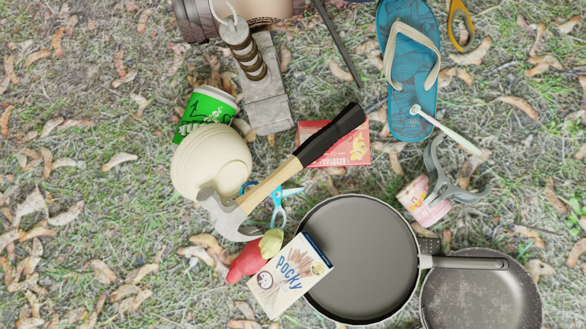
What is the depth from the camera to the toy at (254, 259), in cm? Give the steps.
Opposite edges: (226, 282), (282, 229)
Physical span parallel to the image plane ≈ 13.6 cm
Span in the image = √((282 - 226)² + (282 - 229)²) = 77 px
Focal length ≈ 420 px
Distance = focal length × physical span / span in the image = 420 × 13.6 / 77 = 74.2 cm
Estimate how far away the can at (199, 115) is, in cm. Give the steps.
Opposite edges: (201, 84), (173, 151)
Physical span parallel to the image plane ≈ 13.5 cm
Span in the image = √((201 - 173)² + (151 - 84)²) = 73 px
Distance = focal length × physical span / span in the image = 420 × 13.5 / 73 = 77.7 cm
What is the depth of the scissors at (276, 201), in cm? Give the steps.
Opposite edges: (238, 191), (304, 190)
Physical span parallel to the image plane ≈ 11.8 cm
Span in the image = √((304 - 238)² + (191 - 190)²) = 66 px
Distance = focal length × physical span / span in the image = 420 × 11.8 / 66 = 75.1 cm
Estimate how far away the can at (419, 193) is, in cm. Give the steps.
Opposite edges: (409, 183), (441, 218)
Physical span parallel to the image plane ≈ 8.3 cm
Span in the image = √((441 - 409)² + (218 - 183)²) = 47 px
Distance = focal length × physical span / span in the image = 420 × 8.3 / 47 = 74.2 cm
